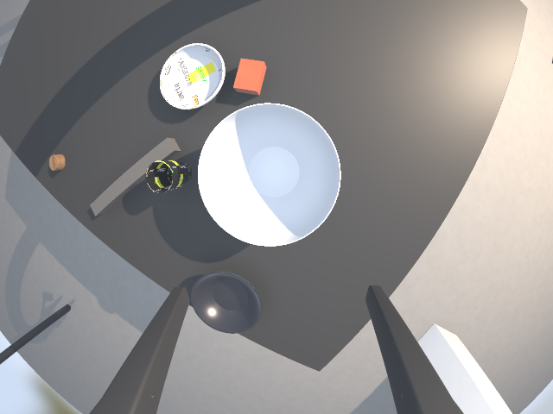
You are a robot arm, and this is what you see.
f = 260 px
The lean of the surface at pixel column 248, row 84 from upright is 90 deg.
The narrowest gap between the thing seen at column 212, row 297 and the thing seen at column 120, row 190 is 18.2 centimeters.
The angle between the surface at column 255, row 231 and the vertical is 20 deg.
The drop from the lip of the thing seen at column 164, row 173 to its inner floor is 6.5 centimeters.
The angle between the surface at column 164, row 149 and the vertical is 89 deg.
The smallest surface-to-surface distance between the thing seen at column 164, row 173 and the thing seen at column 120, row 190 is 0.9 centimeters.
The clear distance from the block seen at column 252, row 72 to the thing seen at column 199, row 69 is 1.7 centimeters.
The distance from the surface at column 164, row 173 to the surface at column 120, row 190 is 9.1 centimeters.
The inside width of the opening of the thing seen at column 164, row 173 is 4.1 centimeters.
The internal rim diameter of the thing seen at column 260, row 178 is 16.1 centimeters.
